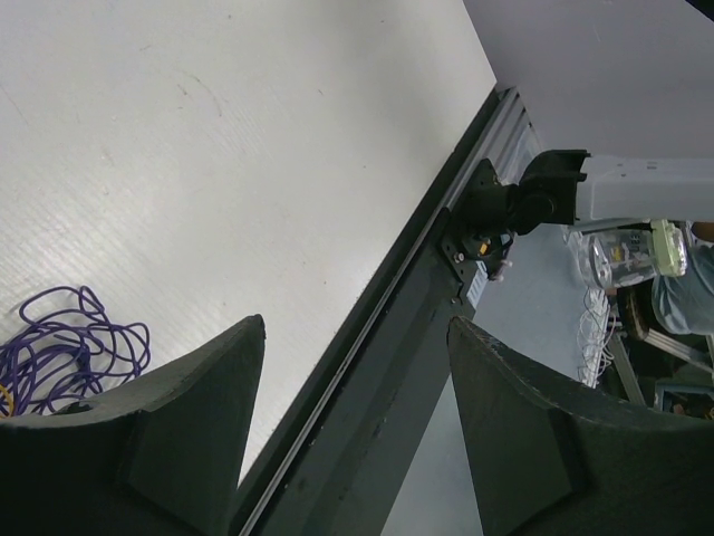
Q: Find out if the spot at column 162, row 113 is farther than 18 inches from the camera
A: No
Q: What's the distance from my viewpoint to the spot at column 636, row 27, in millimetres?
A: It's 619 millimetres away.
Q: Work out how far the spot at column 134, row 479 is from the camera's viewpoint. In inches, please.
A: Estimated at 2.5 inches.
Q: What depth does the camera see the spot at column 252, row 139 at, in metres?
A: Approximately 0.359 metres.
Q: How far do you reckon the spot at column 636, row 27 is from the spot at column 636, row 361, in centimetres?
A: My estimate is 354.6 centimetres.
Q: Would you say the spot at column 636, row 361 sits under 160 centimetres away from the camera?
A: No
